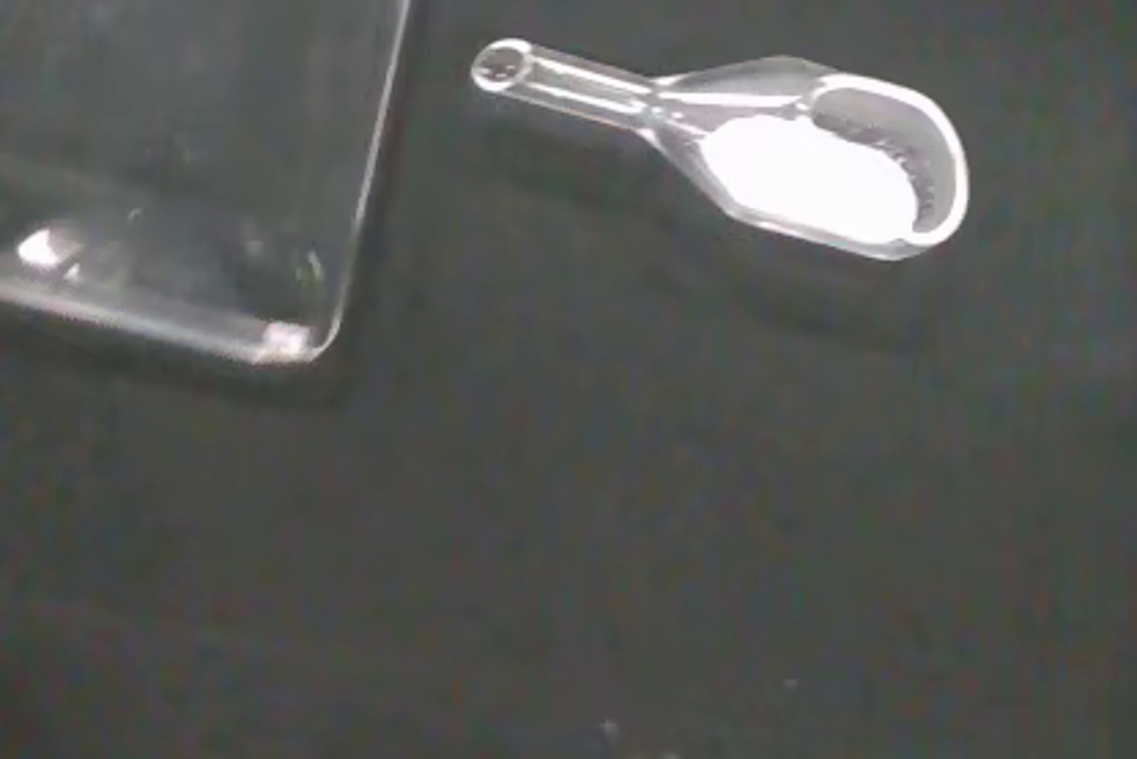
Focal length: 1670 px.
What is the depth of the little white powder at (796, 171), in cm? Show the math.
Actual span ≈ 4.7 cm
Opposite edges: (701, 145), (915, 204)
Apparent span = √((915 − 701)² + (204 − 145)²) = 222 px
Distance from the camera = focal length × actual span / apparent span = 1670 × 4.7 / 222 = 35.4 cm
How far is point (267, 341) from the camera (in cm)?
31.6
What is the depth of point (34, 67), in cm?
32.0
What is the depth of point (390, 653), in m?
0.305
